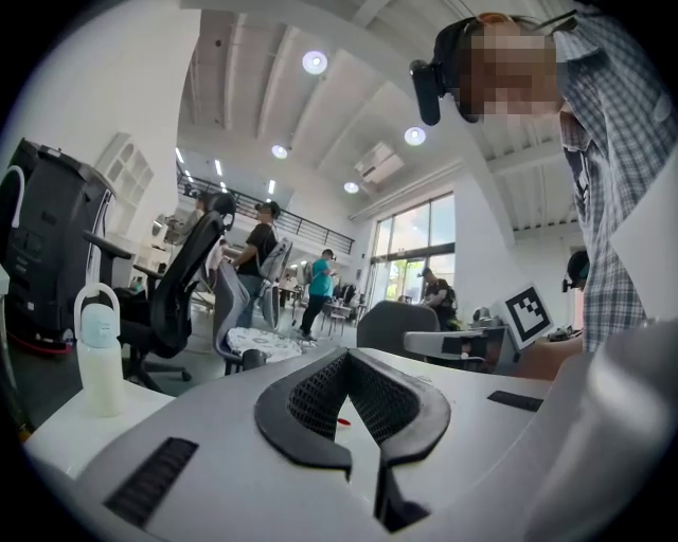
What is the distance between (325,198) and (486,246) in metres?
5.283

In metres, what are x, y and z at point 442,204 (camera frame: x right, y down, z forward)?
(2.853, -1.878, 4.058)

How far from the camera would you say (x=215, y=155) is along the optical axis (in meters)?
3.690

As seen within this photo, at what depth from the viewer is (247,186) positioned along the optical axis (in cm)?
462.1

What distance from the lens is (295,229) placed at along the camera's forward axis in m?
5.412

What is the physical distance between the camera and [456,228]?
336.4cm

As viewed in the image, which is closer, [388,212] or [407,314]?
[407,314]

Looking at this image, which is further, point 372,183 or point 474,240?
point 372,183

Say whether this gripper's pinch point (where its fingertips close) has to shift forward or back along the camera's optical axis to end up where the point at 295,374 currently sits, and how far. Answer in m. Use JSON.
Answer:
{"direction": "back", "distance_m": 0.040}

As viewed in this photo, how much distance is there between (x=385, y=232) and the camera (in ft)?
18.808

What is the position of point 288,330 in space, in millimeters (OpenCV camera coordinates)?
(-1003, 1123, 2745)

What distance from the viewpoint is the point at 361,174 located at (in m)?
4.557

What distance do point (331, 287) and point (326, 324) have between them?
1.275 metres

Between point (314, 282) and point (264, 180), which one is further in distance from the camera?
point (264, 180)

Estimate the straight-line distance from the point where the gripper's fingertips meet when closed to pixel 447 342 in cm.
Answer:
13.3

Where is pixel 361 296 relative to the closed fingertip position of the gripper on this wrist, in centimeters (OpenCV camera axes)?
(58.4, 84.9, 508.1)

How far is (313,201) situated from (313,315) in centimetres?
452.3

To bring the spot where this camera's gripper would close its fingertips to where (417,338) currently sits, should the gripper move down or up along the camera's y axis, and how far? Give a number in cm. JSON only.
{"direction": "down", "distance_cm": 3.5}

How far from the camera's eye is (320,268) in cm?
251.5

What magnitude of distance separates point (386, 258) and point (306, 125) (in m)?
4.955

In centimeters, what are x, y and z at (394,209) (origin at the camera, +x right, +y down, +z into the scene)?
(174.6, -207.9, 519.8)

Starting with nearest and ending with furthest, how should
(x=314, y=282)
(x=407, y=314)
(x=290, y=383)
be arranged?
1. (x=290, y=383)
2. (x=407, y=314)
3. (x=314, y=282)

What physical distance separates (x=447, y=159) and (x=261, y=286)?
5187mm

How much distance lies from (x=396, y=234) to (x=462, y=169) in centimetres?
282.3

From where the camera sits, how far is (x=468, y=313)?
2.708 meters

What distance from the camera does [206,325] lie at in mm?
1661

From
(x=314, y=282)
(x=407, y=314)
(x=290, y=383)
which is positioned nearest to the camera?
(x=290, y=383)
